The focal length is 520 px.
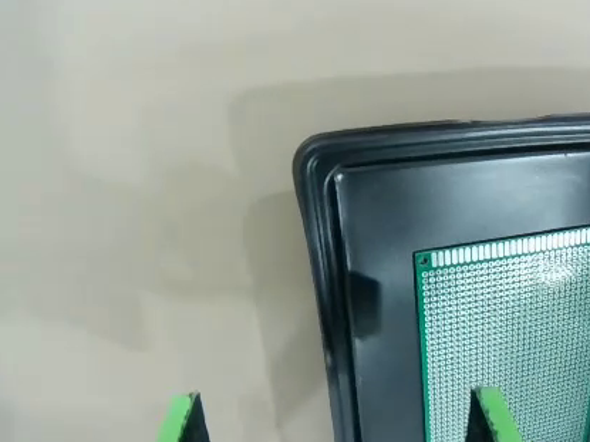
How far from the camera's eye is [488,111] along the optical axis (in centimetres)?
16.3

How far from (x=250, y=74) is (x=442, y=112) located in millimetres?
64

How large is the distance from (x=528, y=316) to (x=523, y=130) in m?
0.083

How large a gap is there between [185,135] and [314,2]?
0.060m

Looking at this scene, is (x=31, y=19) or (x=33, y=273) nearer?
(x=31, y=19)

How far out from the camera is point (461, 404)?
192mm

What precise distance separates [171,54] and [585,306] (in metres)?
0.181

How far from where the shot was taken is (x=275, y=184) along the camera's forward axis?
0.168m

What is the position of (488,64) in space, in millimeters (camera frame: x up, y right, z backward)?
(54, 64, -159)

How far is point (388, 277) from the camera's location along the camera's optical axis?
0.579ft

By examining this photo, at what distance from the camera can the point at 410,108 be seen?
0.534 feet

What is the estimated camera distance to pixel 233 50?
0.514ft

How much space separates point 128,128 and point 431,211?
10.6 centimetres

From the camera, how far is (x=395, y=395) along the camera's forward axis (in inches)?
7.43

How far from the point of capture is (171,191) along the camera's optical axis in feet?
0.551

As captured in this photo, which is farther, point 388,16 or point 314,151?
point 388,16

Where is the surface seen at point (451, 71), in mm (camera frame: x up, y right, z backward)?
(50, 51, -160)

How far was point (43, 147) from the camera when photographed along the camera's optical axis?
163 millimetres

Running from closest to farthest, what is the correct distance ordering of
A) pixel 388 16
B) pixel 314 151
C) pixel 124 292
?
pixel 314 151 < pixel 388 16 < pixel 124 292

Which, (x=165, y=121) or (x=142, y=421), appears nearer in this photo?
(x=165, y=121)

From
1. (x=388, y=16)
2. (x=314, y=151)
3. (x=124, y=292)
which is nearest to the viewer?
(x=314, y=151)

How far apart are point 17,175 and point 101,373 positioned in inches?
3.21

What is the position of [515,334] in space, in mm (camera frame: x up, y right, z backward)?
(-44, 86, -184)
